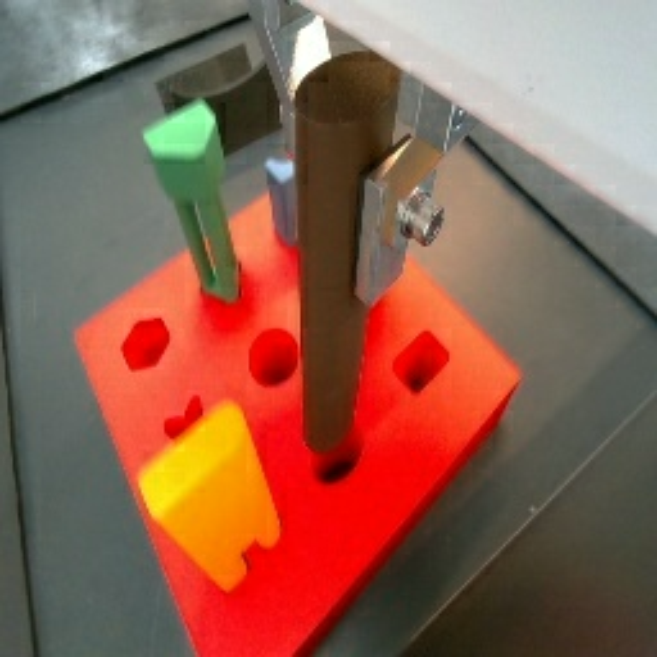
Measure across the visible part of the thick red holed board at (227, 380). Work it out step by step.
Real size ≈ 23.7 cm
Opposite edges: (134, 287), (392, 545)
Size in the image = √((392 − 134)² + (545 − 287)²) = 365 px
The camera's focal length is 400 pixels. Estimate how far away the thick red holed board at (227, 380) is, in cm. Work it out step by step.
Depth = focal length × real size / size in the image = 400 × 23.7 / 365 = 26.0 cm
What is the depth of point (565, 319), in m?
0.34
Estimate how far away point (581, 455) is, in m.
0.29
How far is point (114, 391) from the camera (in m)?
0.28
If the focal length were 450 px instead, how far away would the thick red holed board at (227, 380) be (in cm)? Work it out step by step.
Depth = focal length × real size / size in the image = 450 × 23.7 / 365 = 29.2 cm
